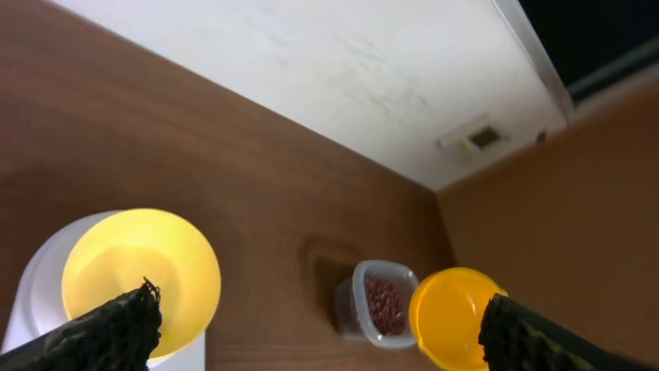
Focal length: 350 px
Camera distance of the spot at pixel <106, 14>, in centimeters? 42.8 cm
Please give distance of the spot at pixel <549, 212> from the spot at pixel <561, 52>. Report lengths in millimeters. 355 mm
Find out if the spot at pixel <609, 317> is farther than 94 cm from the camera no
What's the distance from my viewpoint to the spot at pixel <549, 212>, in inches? 31.9 in
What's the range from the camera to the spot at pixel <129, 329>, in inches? 3.2 in
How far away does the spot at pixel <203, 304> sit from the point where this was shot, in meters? 0.310 m
